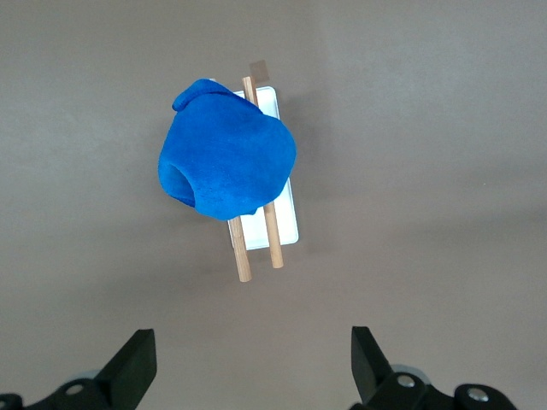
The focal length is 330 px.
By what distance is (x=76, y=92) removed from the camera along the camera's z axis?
0.493 m

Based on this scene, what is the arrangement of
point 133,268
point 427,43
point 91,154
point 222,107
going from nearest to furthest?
point 222,107
point 427,43
point 91,154
point 133,268

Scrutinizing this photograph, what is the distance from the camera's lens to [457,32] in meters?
0.471

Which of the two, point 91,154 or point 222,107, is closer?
point 222,107

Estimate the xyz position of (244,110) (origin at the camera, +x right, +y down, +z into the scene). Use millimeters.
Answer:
(-36, -110, 370)

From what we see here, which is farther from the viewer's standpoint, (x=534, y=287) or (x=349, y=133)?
(x=534, y=287)

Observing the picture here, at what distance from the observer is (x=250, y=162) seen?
13.96 inches

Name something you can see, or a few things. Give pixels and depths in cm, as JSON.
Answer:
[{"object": "rods", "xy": [273, 243], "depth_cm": 42.7}, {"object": "towel", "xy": [226, 166], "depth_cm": 33.6}]

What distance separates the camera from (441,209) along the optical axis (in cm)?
51.8

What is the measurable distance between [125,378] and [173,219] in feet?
1.389

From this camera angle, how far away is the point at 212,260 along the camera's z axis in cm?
53.9

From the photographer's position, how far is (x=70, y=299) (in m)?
0.554

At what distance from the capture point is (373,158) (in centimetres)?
50.5

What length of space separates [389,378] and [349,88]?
45.1 cm

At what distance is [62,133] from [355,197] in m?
0.461

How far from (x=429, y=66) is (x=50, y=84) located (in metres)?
0.562

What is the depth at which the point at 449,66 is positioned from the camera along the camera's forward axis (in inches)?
18.86

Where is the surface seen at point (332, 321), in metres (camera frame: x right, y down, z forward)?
(0.094, 0.190, 0.556)
